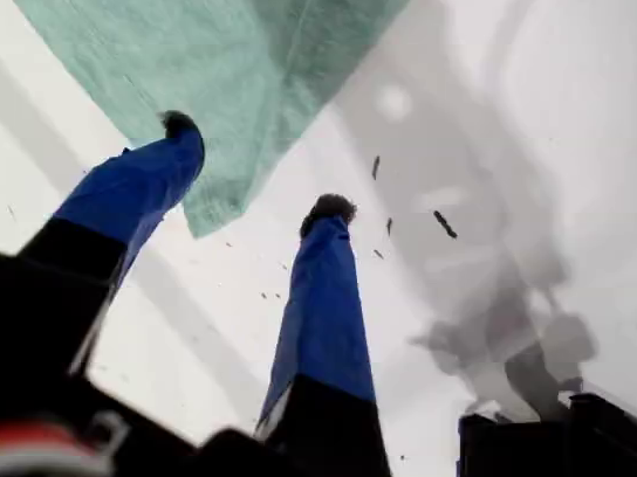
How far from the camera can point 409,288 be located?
284 mm

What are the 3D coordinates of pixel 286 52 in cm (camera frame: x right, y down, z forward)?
(-1.3, -7.6, 23.6)

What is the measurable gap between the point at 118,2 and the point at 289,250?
0.138 meters

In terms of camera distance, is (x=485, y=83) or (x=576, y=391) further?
(x=576, y=391)

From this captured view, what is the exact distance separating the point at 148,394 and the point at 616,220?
1.057 ft

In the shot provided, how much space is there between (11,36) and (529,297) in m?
0.279

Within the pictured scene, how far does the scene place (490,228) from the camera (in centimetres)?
25.1

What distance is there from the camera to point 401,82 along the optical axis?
230 mm

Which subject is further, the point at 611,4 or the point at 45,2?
the point at 45,2

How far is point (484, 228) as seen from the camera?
0.253 meters

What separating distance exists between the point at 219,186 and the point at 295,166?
4.4cm

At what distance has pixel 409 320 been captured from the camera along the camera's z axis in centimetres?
29.6

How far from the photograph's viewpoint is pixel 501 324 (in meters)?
0.277

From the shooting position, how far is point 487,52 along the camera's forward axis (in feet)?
0.697

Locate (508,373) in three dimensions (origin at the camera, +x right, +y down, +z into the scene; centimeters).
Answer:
(9.6, 6.8, 29.3)

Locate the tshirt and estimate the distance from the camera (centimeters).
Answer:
(248, 40), 24.0 centimeters

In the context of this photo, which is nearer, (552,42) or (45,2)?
(552,42)

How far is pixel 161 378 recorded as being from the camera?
395 millimetres
